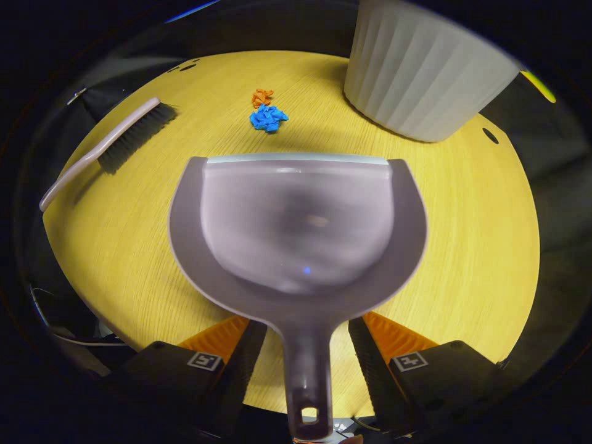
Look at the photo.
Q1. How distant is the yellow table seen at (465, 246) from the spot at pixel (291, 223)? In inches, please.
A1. ~7.3in

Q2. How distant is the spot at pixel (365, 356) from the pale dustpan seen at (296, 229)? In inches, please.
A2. ~4.6in

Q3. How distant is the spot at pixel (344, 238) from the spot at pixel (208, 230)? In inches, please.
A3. ~4.4in

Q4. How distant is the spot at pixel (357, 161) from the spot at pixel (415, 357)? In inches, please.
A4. ~6.5in

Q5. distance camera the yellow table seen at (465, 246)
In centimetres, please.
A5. ~15.1cm

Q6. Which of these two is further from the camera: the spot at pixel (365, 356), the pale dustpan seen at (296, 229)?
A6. the pale dustpan seen at (296, 229)

